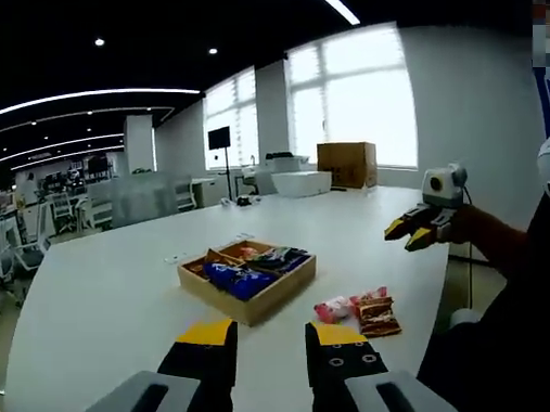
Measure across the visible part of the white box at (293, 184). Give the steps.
True size ≈ 41.0 cm
Edge pixels: (273, 184), (330, 184)
Size in pixels = 330 - 273 = 57 px
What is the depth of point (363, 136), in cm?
233.3
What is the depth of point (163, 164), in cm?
610.6
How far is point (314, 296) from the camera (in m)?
0.385
